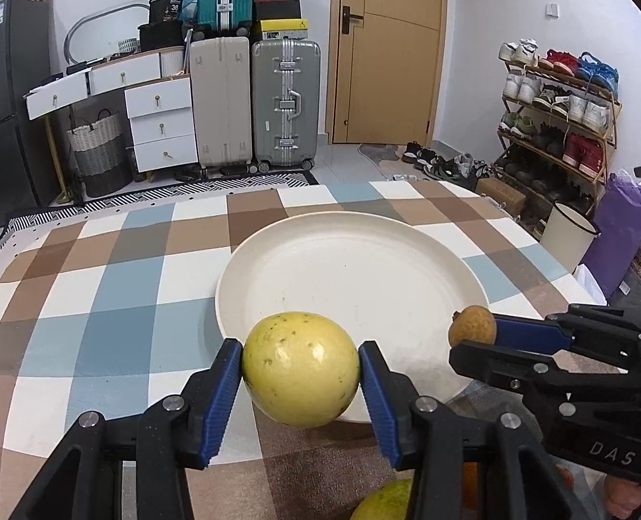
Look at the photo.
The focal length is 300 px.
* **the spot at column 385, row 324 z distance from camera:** 8.2 inches
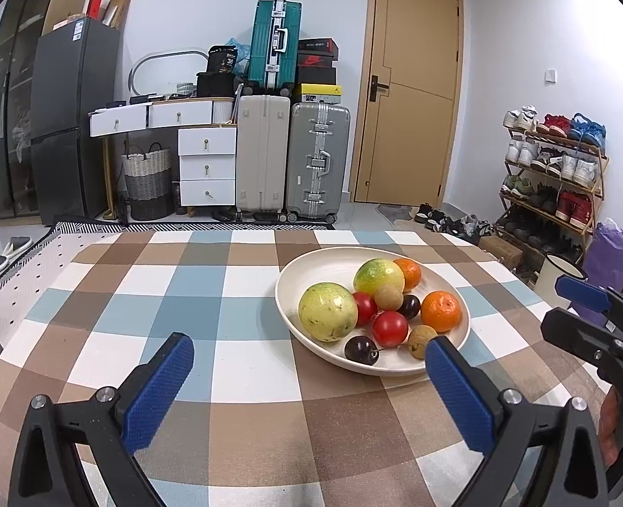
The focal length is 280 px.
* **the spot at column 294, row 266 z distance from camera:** 12.0 inches
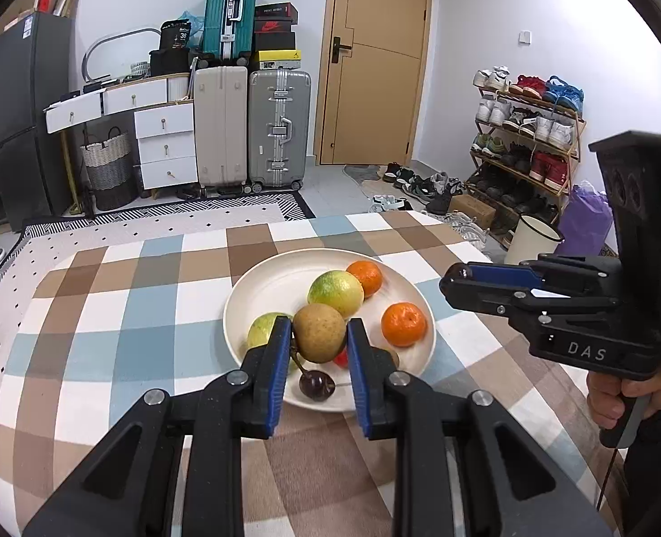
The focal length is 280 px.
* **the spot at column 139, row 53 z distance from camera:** 42.0 inches
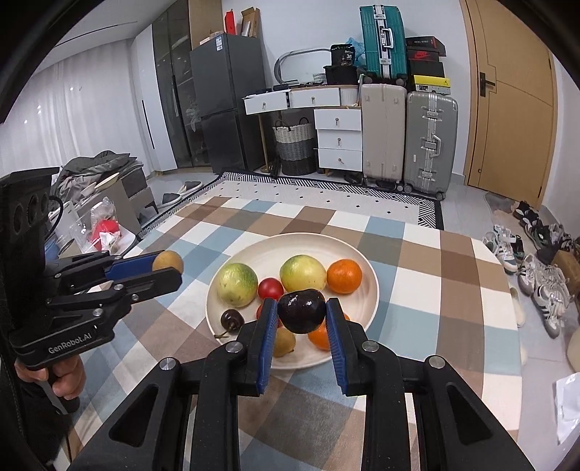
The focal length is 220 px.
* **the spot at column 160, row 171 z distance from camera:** 112.2 inches
